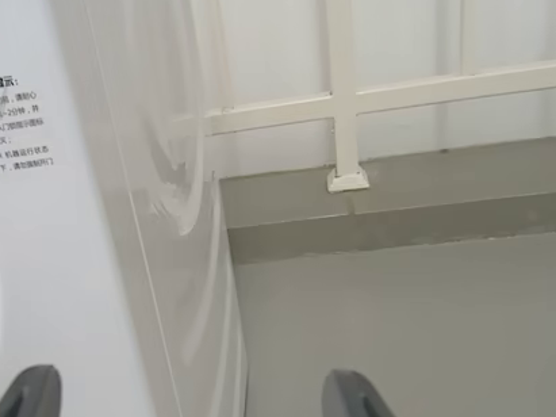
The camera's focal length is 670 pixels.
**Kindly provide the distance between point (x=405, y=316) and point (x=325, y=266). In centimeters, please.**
18 cm

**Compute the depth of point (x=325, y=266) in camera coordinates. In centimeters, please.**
107 cm

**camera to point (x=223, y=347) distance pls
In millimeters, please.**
661 mm

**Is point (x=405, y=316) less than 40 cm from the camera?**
nope

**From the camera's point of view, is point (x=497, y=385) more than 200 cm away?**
nope

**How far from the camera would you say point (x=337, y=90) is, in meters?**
1.08 m

